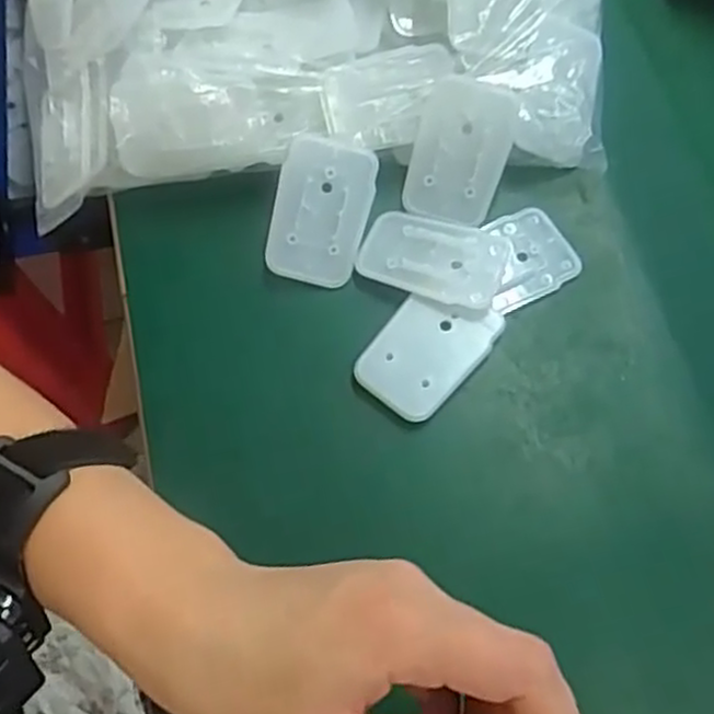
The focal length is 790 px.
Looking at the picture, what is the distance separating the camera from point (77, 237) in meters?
0.653

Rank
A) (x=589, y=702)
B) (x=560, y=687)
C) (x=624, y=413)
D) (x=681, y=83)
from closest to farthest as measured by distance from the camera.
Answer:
(x=560, y=687) → (x=589, y=702) → (x=624, y=413) → (x=681, y=83)

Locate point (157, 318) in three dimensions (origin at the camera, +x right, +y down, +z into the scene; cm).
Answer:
(-9.7, -1.9, 38.0)

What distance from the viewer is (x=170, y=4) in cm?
39.9

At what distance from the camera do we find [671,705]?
32.4 centimetres

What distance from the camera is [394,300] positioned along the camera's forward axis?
375mm

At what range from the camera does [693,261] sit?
1.274 feet

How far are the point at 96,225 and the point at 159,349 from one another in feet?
1.023

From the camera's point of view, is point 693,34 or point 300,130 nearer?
point 300,130

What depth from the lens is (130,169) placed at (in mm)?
378

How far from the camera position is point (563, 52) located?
385 mm

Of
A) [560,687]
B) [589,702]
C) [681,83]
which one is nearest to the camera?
[560,687]

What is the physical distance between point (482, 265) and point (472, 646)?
205mm

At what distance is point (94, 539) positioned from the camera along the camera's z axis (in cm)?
24.9

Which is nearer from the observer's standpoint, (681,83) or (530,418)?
(530,418)

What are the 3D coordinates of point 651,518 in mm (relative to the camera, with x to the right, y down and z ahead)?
(127, 70, 347)

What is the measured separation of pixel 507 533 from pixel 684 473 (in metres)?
0.083

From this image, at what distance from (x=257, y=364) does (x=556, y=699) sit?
0.212 meters

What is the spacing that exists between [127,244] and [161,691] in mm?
229

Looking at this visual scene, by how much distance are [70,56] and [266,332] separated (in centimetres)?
16.4

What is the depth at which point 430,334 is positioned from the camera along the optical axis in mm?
366

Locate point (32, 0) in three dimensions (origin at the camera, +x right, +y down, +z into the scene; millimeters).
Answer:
(-164, -180, 393)

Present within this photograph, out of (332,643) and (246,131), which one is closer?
(332,643)
